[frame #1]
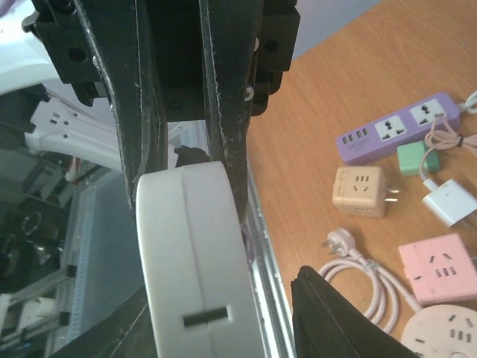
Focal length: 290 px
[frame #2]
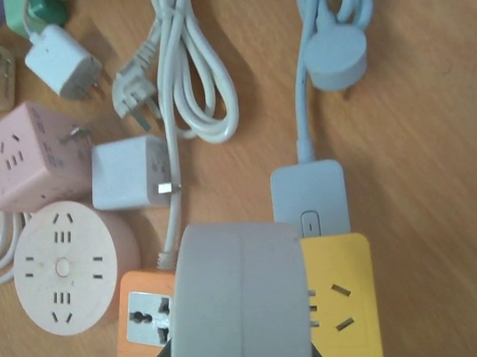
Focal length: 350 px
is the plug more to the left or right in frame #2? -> left
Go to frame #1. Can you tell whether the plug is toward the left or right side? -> right
